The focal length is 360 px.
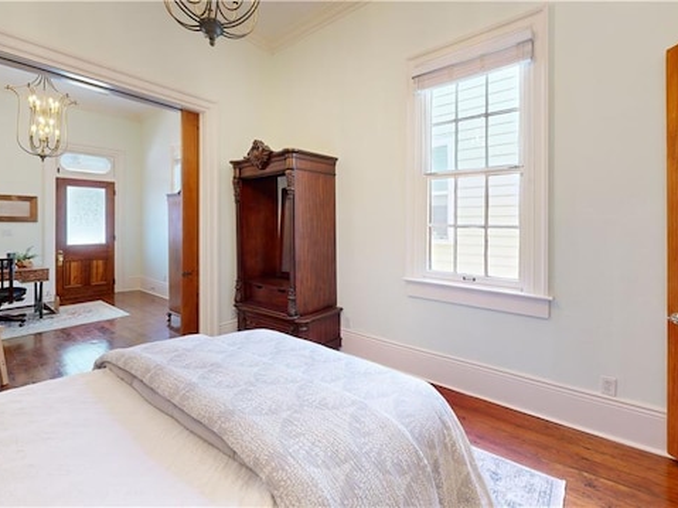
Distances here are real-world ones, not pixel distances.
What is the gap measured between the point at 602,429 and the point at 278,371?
1968 millimetres

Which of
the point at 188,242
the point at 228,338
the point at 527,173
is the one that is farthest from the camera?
the point at 188,242

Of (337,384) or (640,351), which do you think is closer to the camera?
(337,384)

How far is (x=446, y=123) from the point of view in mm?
2693

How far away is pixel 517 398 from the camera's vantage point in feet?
7.71

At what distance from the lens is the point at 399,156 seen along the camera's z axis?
293 centimetres

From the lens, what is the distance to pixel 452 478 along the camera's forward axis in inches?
44.8

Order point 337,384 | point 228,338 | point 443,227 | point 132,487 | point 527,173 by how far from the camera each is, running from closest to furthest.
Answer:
1. point 132,487
2. point 337,384
3. point 228,338
4. point 527,173
5. point 443,227

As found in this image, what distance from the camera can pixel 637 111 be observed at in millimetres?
1850

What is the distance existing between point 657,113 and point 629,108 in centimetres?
14

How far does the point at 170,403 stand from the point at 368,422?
2.23ft

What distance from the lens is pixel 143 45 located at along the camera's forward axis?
3043 mm

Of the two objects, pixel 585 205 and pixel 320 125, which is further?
pixel 320 125

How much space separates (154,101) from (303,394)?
10.1 ft

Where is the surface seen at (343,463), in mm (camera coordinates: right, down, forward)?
(14, 515, 896)

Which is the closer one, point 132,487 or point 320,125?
point 132,487

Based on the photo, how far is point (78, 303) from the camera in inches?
245

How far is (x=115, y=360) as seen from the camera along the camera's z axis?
1.58 meters

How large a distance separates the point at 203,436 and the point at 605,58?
8.68 ft

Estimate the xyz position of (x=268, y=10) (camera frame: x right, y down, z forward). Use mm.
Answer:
(-624, -2197, 3341)

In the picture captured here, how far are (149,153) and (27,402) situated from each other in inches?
259

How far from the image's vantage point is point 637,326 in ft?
6.22

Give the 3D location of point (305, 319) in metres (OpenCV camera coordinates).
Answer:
(-0.27, 0.55, 3.11)
